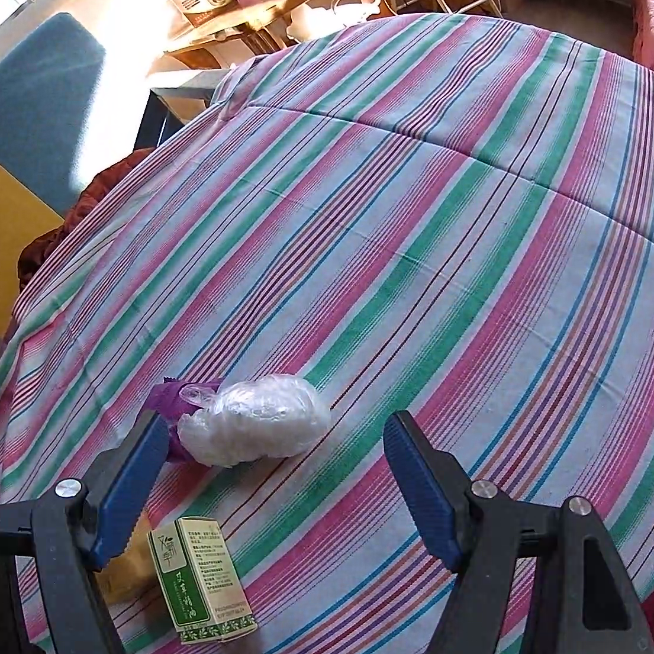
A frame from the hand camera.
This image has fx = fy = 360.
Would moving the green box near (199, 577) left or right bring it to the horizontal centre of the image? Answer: right
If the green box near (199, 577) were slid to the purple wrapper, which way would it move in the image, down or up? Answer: up
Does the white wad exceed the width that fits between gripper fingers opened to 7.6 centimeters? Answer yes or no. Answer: no
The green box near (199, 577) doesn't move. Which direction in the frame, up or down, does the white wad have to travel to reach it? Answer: down
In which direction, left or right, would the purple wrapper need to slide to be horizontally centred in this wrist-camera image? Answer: right
